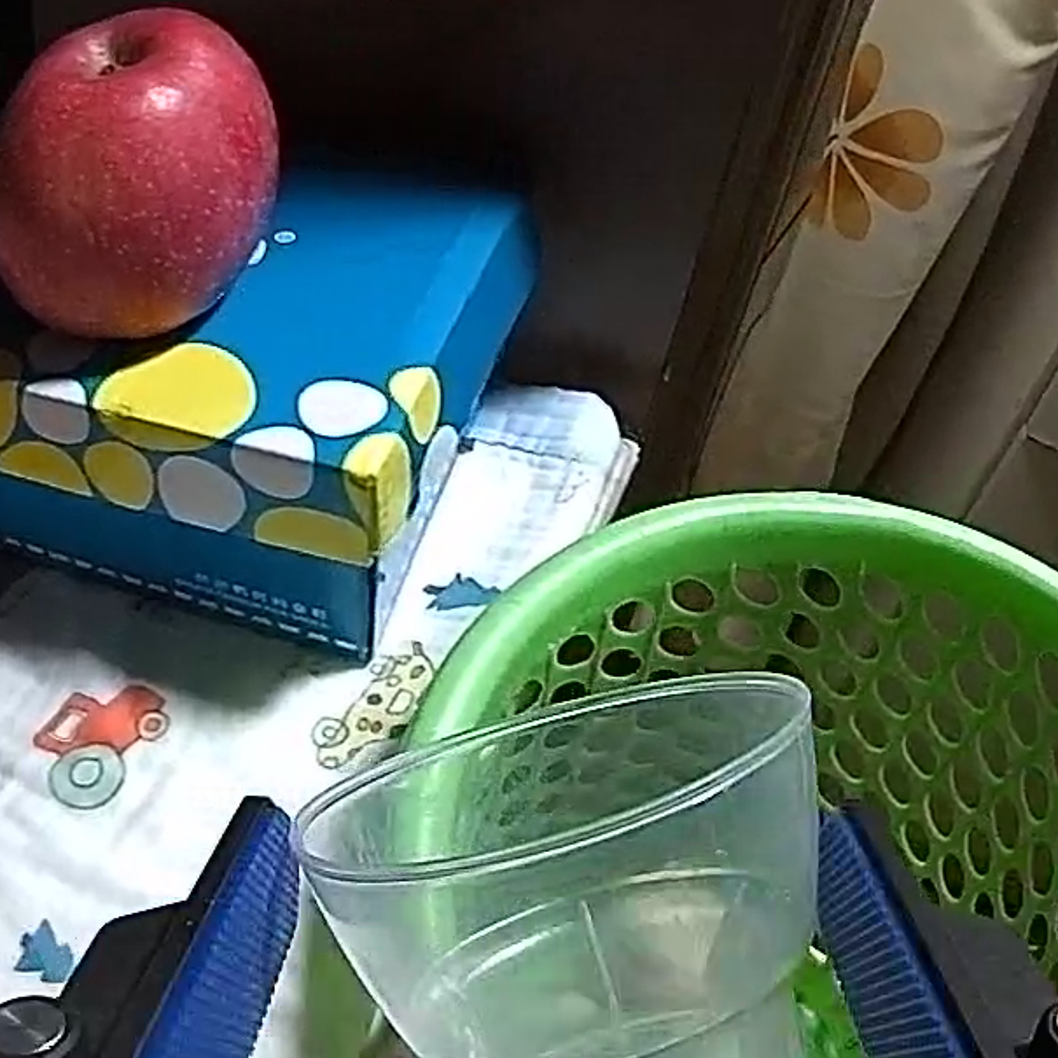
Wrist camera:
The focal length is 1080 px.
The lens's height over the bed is 266 mm.
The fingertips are 147 mm off the bed.
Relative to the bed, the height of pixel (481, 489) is 0 mm.
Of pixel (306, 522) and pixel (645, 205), pixel (645, 205) is higher.
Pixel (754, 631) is 0 mm above the bed.
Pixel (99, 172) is 139 mm above the bed.
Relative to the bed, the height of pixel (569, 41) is 138 mm.
